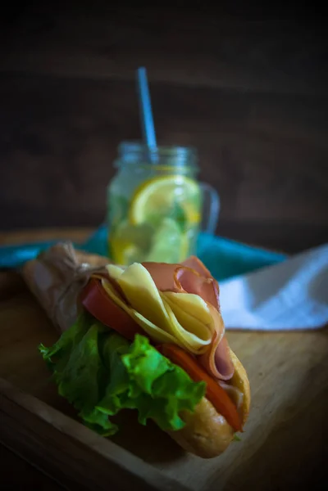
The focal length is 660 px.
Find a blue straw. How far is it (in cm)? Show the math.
Location: (146, 110)
Edges: (140, 67), (152, 159)
Size in pixels = sqrt((152 - 140)^2 + (159 - 67)^2) = 93 px
True size: about 8.4 cm
Distance from the camera = focal length * true size / size in pixels = 660 * 8.4 / 93 = 59.6 cm
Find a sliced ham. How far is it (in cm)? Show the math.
Location: (210, 294)
Edges: (175, 264), (231, 376)
Size in pixels = sqrt((231 - 175)^2 + (376 - 264)^2) = 125 px
True size: about 7.7 cm
Distance from the camera = focal length * true size / size in pixels = 660 * 7.7 / 125 = 40.7 cm
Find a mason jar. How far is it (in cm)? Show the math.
Location: (157, 204)
Edges: (149, 259), (166, 146)
Size in pixels = sqrt((166 - 149)^2 + (259 - 146)^2) = 114 px
True size: about 9.9 cm
Distance from the camera = focal length * true size / size in pixels = 660 * 9.9 / 114 = 57.3 cm
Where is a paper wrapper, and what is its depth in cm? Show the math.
Location: (61, 281)
Edges: (49, 317), (72, 244)
Size in pixels = sqrt((72 - 49)^2 + (317 - 244)^2) = 77 px
True size: about 5.8 cm
Distance from the camera = focal length * true size / size in pixels = 660 * 5.8 / 77 = 49.7 cm
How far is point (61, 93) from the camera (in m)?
0.807
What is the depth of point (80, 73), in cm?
80.7
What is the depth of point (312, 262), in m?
0.580
